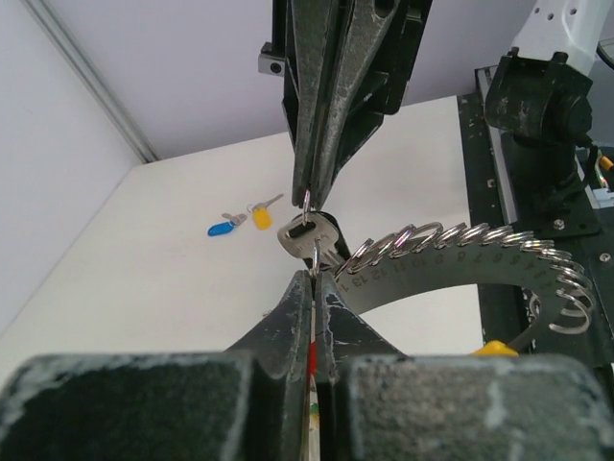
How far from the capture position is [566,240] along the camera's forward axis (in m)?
0.403

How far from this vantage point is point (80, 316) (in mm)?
617

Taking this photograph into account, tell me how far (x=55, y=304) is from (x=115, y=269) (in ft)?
0.351

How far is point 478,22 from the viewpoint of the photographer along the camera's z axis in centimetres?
65.5

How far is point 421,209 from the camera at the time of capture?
1.711 feet

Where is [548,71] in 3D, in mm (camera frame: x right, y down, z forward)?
(218, -143, 364)

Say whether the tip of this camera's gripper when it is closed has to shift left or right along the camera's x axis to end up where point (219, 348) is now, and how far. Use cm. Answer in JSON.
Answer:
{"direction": "left", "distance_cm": 10.3}

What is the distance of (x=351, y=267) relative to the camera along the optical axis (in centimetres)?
15.0

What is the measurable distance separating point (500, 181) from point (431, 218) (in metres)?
0.097

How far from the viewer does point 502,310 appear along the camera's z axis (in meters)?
0.389

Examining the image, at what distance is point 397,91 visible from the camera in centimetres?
20.8

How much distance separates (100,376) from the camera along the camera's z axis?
1.30 inches

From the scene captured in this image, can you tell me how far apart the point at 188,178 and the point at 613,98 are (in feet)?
2.304

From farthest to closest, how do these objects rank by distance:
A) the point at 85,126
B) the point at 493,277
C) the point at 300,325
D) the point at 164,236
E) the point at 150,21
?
the point at 85,126 > the point at 150,21 > the point at 164,236 > the point at 493,277 > the point at 300,325

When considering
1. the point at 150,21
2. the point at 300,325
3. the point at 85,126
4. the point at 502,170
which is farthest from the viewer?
the point at 85,126

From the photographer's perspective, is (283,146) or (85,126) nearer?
(283,146)

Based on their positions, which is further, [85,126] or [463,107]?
[85,126]

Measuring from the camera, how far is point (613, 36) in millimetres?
619

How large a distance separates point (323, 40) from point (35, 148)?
30.02 inches

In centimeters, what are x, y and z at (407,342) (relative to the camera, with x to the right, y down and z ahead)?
(9.7, 10.8, 39.7)

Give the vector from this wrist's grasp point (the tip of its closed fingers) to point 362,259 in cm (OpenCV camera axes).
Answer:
(1.7, -0.8, 0.0)

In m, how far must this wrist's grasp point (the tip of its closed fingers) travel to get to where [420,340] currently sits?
0.279

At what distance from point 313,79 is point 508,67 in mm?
322

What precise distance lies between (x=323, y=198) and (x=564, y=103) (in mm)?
322

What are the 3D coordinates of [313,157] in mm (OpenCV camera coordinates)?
(3, -28, 162)

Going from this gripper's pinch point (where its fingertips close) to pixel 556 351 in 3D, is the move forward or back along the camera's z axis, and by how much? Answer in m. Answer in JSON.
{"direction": "forward", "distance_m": 0.187}

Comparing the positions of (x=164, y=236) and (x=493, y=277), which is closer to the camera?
(x=493, y=277)
